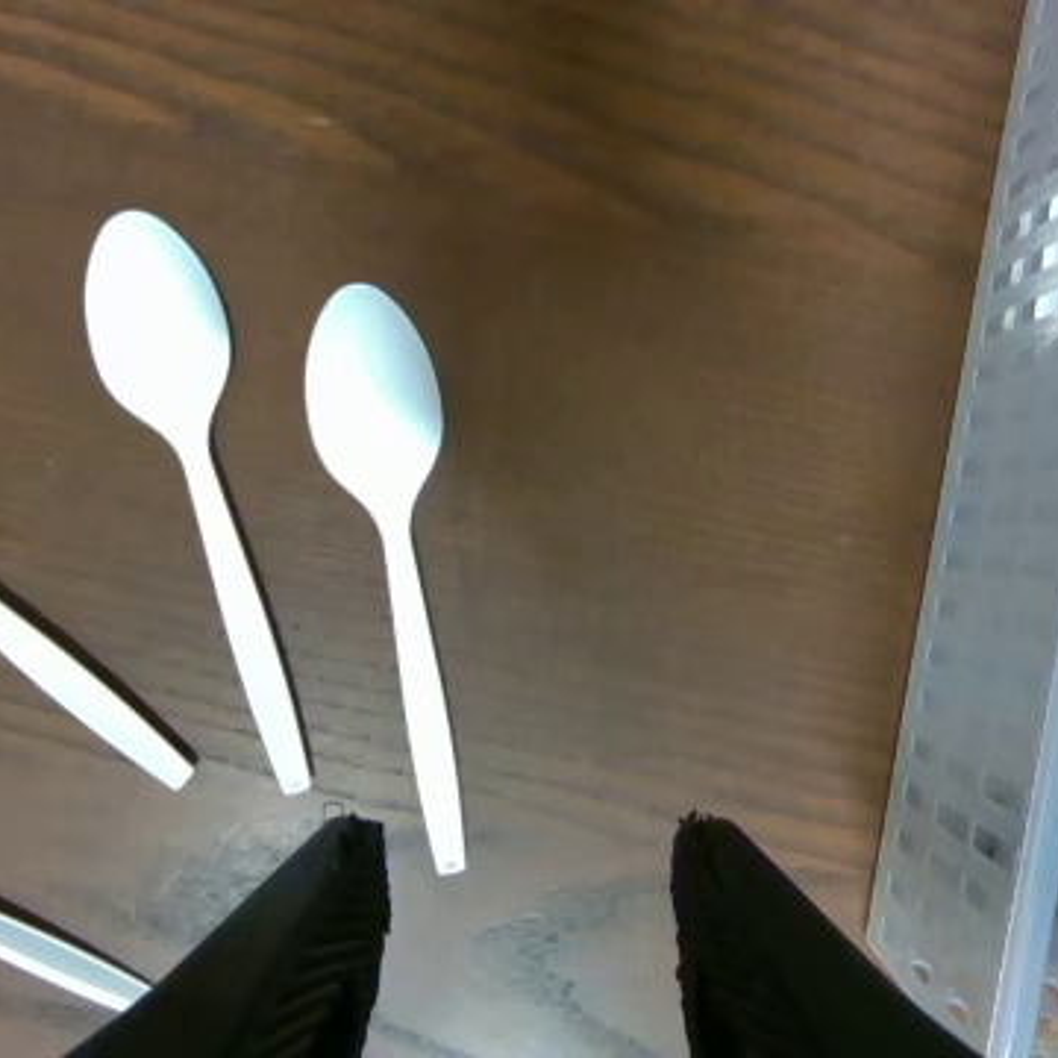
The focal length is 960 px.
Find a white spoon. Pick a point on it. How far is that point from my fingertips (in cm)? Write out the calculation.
Where the fingertips would meet: pixel (508, 869), depth ≈ 9.5 cm
White spoon: pixel (371, 386), depth ≈ 27.3 cm
Forward = object depth - fingertip depth = 27.3 - 9.5 = 17.8 cm
Right of the fingertips ≈ -4.1 cm
Down from the fingertips ≈ -7.5 cm
Distance = √(forward² + right² + down²) = √(17.8² + (-4.1)² + (-7.5)²) = 19.7 cm
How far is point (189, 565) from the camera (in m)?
0.270
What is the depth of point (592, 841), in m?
0.280
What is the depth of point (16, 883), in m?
0.267
